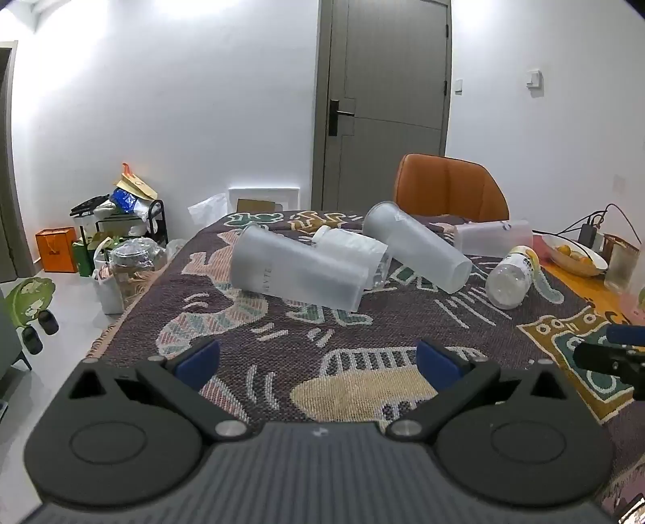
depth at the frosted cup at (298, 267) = 319 mm.
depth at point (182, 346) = 267 mm.
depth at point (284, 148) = 1689 mm.
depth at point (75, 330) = 1226 mm.
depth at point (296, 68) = 1472 mm.
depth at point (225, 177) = 1731 mm.
